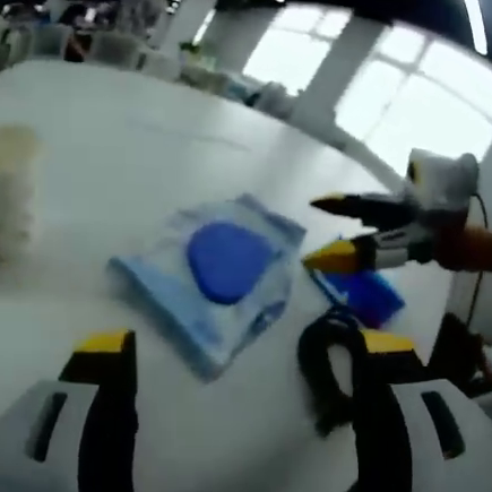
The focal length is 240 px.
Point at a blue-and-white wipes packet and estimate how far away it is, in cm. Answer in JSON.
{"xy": [209, 330], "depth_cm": 16.2}
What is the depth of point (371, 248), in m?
0.190
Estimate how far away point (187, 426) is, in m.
0.108
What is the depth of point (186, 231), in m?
0.219
